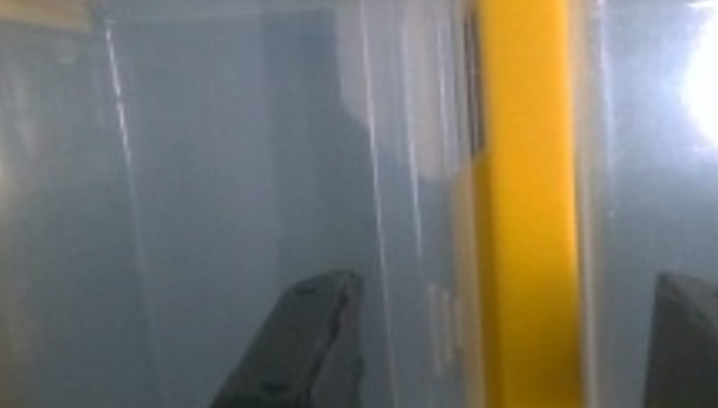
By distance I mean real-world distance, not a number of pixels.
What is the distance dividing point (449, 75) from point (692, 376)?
0.163 ft

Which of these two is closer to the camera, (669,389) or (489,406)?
(669,389)

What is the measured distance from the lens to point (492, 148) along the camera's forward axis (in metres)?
0.10

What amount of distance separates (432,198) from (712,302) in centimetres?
3.9

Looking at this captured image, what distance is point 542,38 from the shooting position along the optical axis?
0.318 ft

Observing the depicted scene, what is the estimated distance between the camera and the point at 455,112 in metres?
0.10

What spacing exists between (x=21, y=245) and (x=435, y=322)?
0.220 feet

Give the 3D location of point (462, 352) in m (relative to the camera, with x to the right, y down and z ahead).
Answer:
(0.015, 0.021, 0.100)

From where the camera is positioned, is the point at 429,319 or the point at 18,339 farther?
the point at 18,339

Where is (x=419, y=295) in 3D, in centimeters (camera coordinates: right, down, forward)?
(0.8, 1.3, 9.8)

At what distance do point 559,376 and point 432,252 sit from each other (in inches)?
1.04

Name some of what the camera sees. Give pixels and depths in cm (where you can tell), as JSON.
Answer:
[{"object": "yellow divider", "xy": [519, 125], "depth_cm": 9.8}, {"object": "clear drawer lip", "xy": [419, 209]}]

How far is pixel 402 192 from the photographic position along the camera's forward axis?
0.10 m

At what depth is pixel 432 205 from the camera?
0.10 meters

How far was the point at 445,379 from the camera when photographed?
0.10 metres

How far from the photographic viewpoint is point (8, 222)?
11.9 centimetres

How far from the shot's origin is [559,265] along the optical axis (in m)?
0.10
